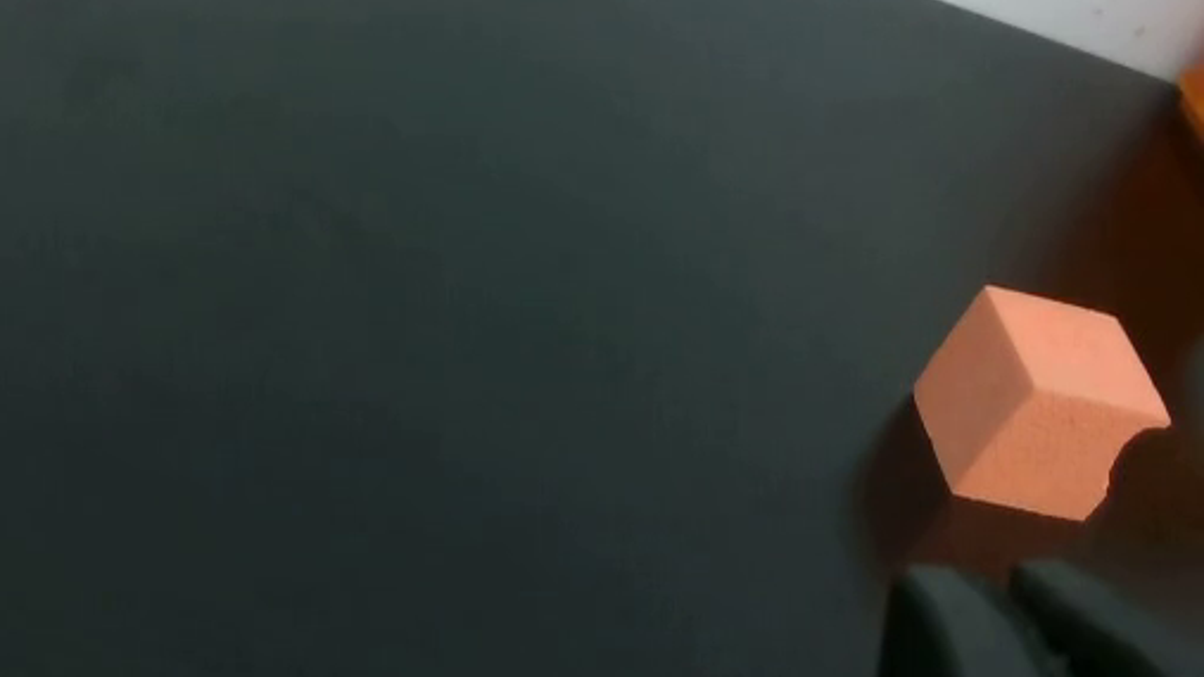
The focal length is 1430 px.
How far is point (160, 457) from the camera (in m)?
0.275
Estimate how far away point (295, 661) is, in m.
0.249
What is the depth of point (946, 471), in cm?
34.6
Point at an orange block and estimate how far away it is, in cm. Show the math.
Pixel: (1036, 402)
Opposite edges: (956, 498), (1109, 316)
Apparent size = √((1109 - 956)² + (498 - 316)²) = 238 px
True size ≈ 5.9 cm
Distance from the camera = focal length × true size / apparent size = 1430 × 5.9 / 238 = 35.4 cm
